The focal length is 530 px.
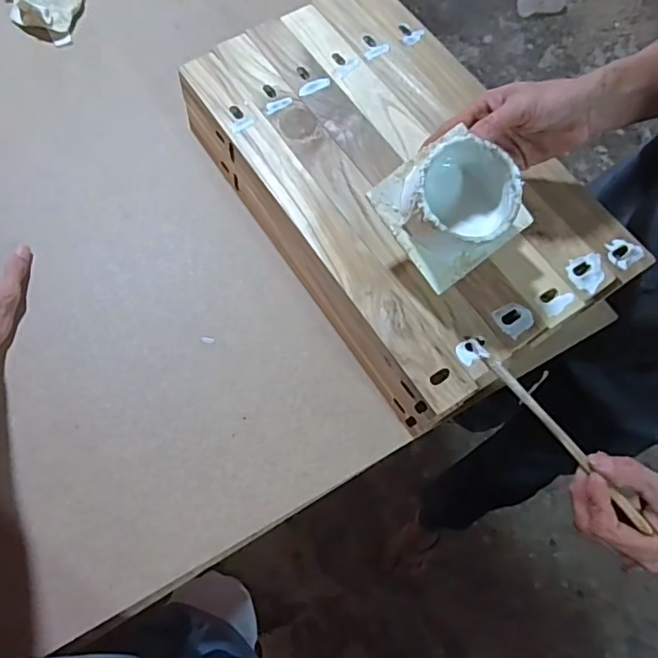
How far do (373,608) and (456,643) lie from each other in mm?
205

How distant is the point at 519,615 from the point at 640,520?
1089mm

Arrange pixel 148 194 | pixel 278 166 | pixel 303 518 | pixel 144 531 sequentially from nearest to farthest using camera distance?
pixel 144 531, pixel 278 166, pixel 148 194, pixel 303 518

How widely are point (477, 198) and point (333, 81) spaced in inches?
8.91

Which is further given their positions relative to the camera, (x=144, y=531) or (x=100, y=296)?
(x=100, y=296)

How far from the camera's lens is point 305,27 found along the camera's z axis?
1.960 feet

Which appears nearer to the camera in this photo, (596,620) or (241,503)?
(241,503)

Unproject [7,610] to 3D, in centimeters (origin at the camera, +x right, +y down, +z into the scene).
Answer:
(-28.0, 24.5, 43.8)

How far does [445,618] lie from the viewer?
130.5 cm

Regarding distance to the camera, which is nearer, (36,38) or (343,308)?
(343,308)

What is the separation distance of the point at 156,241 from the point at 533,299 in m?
0.398

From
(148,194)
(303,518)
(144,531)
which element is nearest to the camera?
(144,531)

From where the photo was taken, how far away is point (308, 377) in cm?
54.7

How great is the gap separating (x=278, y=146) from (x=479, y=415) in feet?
3.149

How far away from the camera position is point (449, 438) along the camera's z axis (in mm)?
1454

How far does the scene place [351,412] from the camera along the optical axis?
0.537 m

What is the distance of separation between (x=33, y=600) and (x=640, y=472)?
51.5cm

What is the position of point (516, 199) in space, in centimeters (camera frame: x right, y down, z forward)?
(14.5, -10.1, 42.9)

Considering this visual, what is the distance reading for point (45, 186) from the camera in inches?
23.69

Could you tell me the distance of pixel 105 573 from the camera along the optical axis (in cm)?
46.1

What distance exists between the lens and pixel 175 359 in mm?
539

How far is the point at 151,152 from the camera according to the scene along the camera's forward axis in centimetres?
62.9

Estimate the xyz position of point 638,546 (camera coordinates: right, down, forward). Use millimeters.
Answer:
(229, 162, 412)
